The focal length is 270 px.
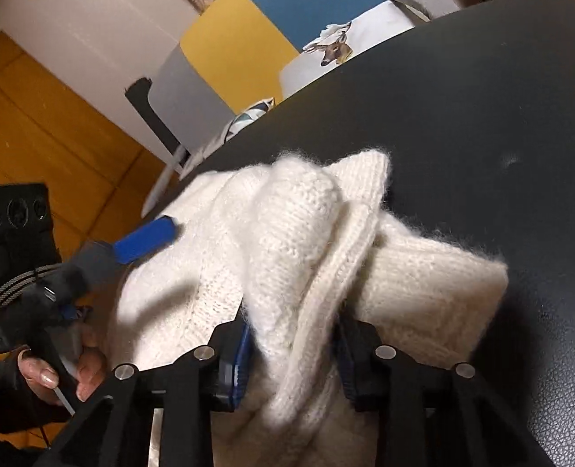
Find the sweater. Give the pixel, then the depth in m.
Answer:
(298, 256), 0.099 m

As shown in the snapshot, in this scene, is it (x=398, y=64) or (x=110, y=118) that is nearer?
(x=398, y=64)

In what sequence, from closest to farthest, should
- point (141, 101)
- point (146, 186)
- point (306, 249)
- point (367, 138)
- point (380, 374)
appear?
point (380, 374)
point (306, 249)
point (367, 138)
point (141, 101)
point (146, 186)

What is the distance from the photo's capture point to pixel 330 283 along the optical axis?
99mm

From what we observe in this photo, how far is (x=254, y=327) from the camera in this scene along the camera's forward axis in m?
0.097

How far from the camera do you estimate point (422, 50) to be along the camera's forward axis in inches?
9.09

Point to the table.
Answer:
(518,115)

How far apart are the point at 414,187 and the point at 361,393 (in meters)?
0.130

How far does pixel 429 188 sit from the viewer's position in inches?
5.73

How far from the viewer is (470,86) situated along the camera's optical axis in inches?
6.16

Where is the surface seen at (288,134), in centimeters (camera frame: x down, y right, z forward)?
(-12.8, 0.1, 33.4)

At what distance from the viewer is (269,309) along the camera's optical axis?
0.095 metres

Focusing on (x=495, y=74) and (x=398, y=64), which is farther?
(x=398, y=64)

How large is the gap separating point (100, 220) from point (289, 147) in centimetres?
148.1

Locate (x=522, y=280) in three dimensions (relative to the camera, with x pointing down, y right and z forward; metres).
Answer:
(0.021, 0.101, 0.083)

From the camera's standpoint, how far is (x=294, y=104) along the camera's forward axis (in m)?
0.393

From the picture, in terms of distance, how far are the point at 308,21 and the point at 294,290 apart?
98.6cm

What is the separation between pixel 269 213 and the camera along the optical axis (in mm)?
109

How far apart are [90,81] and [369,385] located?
2030mm
